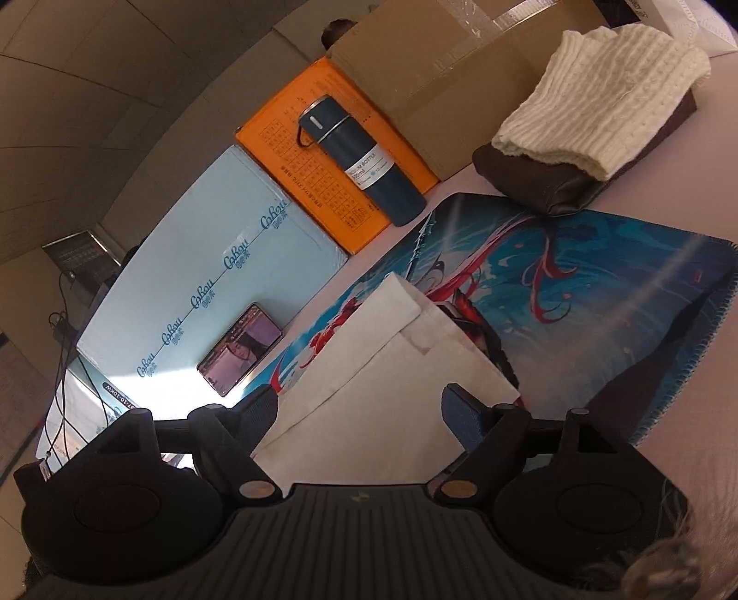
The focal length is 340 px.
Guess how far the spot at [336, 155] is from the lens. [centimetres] 45.8 cm.
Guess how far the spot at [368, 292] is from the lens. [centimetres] 41.3 cm.
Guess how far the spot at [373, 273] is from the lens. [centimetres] 44.8 cm.
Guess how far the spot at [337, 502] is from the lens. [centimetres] 5.4 cm.
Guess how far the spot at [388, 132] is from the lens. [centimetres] 49.5 cm.
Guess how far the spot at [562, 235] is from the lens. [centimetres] 21.6 cm.
